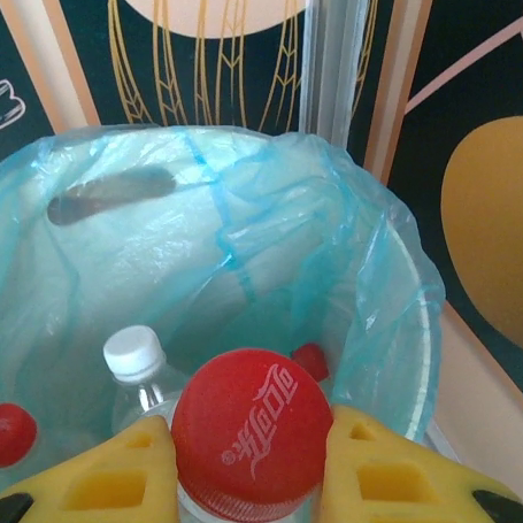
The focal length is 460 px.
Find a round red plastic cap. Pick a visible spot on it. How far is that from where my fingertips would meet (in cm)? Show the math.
Where the fingertips would meet: pixel (246, 444), depth ≈ 9.3 cm
Round red plastic cap: pixel (251, 428), depth ≈ 7.8 cm
Ahead = object depth − fingertip depth = 7.8 − 9.3 = -1.5 cm
Right of the fingertips ≈ 0.0 cm
Down from the fingertips ≈ -0.9 cm
Distance = √(ahead² + right² + down²) = √((-1.5)² + 0.0² + (-0.9)²) = 1.7 cm
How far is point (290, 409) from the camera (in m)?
0.081
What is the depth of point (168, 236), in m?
0.322
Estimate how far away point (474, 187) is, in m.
0.343
